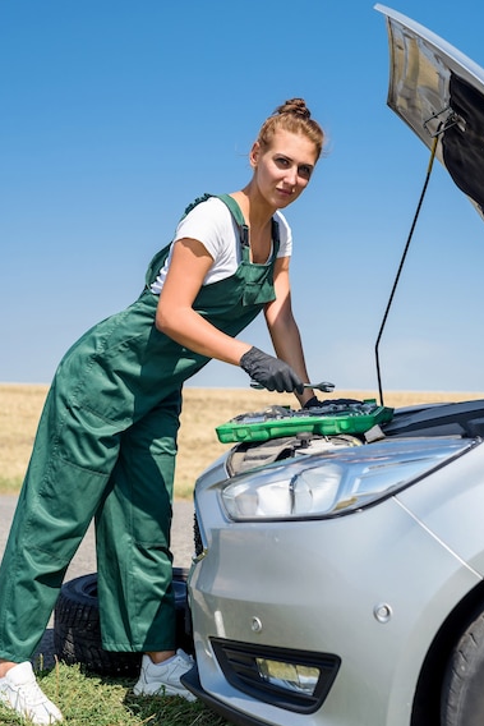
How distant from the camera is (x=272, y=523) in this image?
84.6 inches

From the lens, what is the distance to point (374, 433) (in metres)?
2.63

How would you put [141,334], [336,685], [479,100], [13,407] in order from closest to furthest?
[336,685]
[479,100]
[141,334]
[13,407]

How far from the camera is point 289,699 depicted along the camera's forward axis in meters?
2.13

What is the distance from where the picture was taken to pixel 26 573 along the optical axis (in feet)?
10.3

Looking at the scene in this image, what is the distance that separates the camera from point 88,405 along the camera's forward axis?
3.11 meters

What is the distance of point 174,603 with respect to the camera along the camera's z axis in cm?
329

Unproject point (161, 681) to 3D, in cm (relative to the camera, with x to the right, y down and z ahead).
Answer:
(-28, 112, 313)

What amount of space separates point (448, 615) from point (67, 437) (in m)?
1.63

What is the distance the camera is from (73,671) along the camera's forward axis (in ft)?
11.0

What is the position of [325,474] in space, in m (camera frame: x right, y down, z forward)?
(0.20, 0.27, 2.15)

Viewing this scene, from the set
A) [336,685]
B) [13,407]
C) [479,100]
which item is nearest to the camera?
[336,685]

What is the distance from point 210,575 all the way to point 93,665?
1307mm

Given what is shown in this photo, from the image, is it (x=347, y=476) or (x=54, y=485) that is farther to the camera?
(x=54, y=485)

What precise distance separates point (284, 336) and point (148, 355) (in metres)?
0.68

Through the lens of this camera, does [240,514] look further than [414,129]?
No

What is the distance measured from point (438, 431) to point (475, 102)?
3.18ft

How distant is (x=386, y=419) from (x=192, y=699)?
1172 mm

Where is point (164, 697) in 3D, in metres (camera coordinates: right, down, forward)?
(-0.27, 1.16, 3.09)

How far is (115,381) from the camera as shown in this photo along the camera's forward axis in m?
3.11

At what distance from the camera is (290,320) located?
358 centimetres

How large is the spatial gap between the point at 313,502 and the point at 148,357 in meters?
1.17

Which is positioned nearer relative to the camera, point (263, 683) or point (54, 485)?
point (263, 683)
